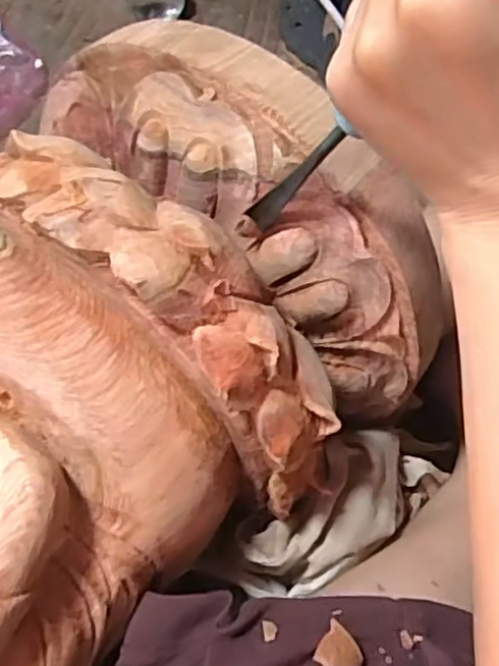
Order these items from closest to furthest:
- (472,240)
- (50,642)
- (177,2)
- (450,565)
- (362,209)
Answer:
(472,240)
(50,642)
(362,209)
(450,565)
(177,2)

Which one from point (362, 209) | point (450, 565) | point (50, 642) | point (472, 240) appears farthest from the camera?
point (450, 565)

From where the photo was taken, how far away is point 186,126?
28.2 cm

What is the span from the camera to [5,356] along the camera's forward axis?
0.243 metres

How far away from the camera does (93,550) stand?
0.249 m

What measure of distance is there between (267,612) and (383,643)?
47 mm

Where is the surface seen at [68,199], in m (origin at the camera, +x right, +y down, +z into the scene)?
(-0.069, -0.050, 0.247)

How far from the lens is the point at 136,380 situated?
0.252 m

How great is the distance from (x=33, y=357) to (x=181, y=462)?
70mm

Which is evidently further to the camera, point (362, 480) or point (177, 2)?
point (177, 2)

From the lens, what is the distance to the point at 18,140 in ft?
0.894

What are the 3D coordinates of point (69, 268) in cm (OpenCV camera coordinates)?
(-7.1, -2.5, 25.8)

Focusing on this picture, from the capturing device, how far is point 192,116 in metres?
0.279

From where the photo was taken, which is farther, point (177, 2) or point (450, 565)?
point (177, 2)

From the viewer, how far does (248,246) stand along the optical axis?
0.957 feet

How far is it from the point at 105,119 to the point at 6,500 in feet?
0.598

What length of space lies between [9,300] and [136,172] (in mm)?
92

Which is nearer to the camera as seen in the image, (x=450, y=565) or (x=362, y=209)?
(x=362, y=209)

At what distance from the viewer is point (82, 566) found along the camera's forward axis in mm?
248

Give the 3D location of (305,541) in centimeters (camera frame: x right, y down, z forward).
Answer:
(2.6, 10.1, 31.8)

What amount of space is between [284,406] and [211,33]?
0.553 ft

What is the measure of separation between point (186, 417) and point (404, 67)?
150 millimetres

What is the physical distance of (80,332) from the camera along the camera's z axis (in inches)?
9.79
